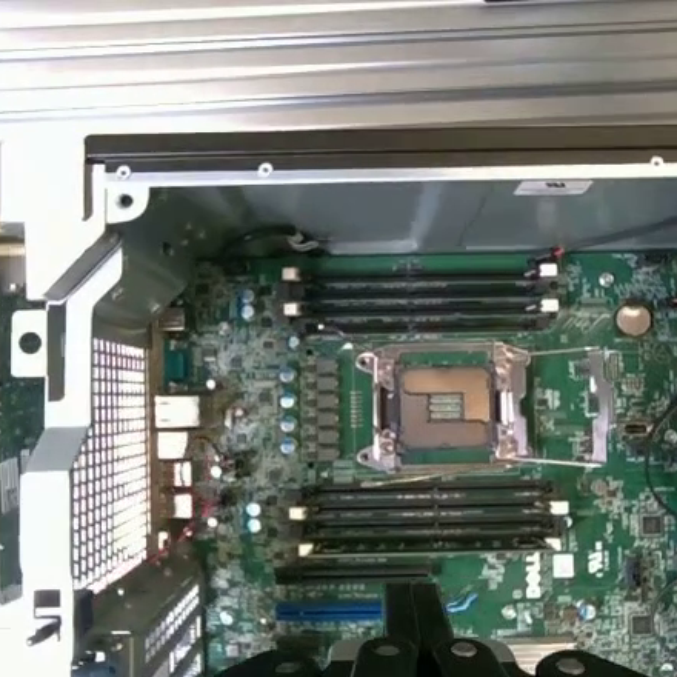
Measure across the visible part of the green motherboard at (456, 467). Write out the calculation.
Physical size: about 26.4 cm
Edge pixels: (193, 467), (642, 467)
Size in the image = 642 - 193 = 449 px
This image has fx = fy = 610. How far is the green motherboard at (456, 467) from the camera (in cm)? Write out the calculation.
Depth = focal length * physical size / size in the image = 610 * 26.4 / 449 = 35.9 cm
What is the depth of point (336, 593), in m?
0.353
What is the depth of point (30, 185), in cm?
21.0
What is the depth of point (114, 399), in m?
0.283
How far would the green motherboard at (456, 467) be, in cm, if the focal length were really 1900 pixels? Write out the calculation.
Depth = focal length * physical size / size in the image = 1900 * 26.4 / 449 = 111.7 cm
